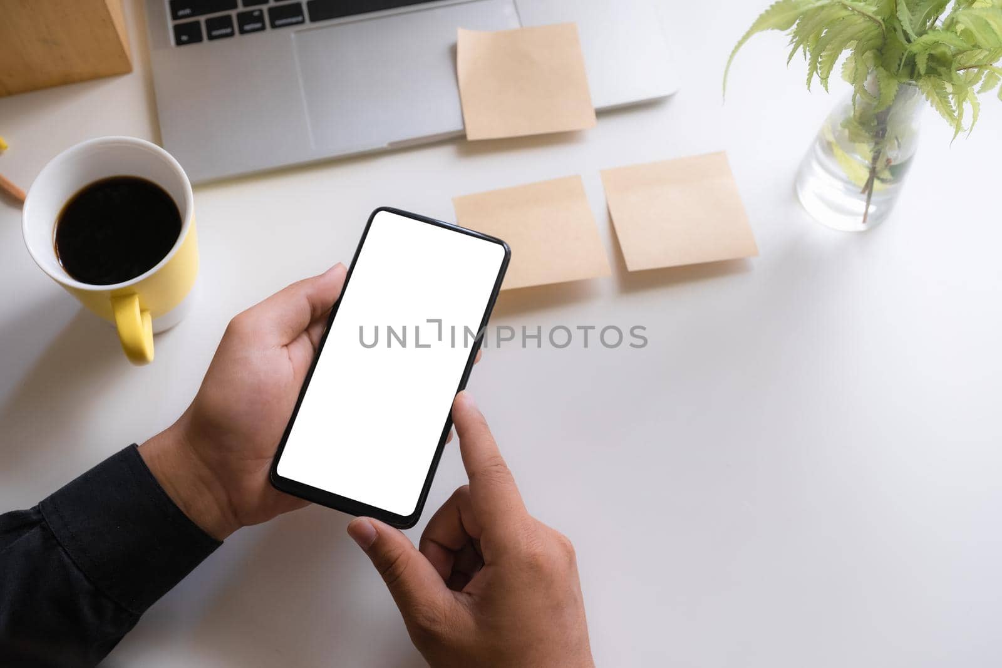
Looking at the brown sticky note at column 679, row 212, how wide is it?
roughly 0.082 m
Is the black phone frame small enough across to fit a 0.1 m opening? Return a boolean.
true
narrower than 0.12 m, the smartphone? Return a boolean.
true
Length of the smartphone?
close to 0.158 m
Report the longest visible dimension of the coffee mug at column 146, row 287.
About 0.115 m.
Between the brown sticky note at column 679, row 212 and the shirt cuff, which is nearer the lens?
The shirt cuff is nearer the lens.
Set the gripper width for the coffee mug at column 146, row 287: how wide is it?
I'd say 0.082 m.
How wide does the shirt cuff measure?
Around 0.072 m across.
